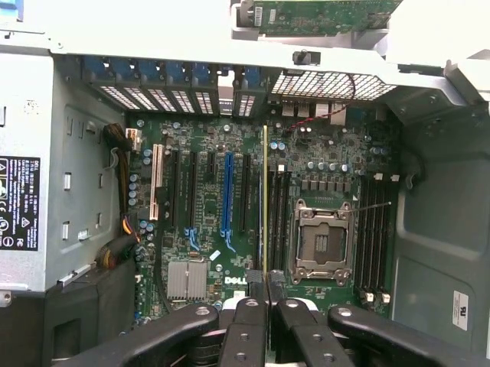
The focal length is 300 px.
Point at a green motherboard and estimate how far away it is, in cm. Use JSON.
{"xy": [286, 18], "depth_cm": 32.1}
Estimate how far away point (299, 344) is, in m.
0.08
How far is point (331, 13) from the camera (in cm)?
31.1
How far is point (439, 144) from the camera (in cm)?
29.9
